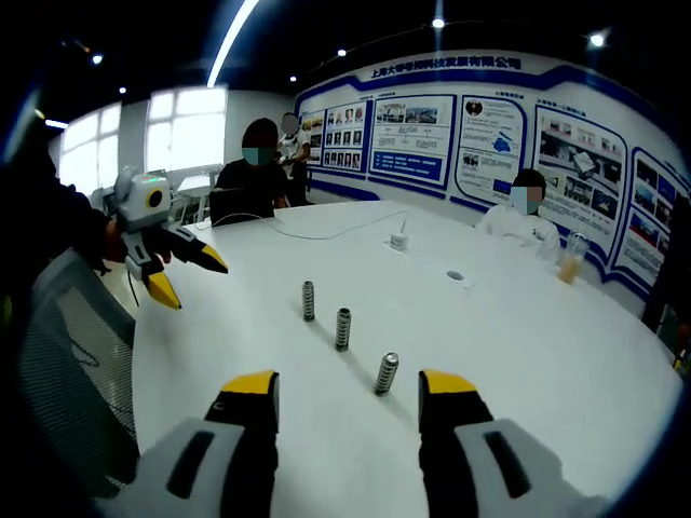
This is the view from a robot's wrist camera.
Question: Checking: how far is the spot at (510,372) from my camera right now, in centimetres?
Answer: 22.6 cm.

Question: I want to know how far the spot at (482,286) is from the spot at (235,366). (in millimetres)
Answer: 482 mm.

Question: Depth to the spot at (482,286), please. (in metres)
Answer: 0.440 m.

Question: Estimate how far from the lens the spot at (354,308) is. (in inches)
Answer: 13.5 in.

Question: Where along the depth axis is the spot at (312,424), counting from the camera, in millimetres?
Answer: 171 mm.

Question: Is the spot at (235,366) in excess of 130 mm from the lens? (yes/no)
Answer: Yes.

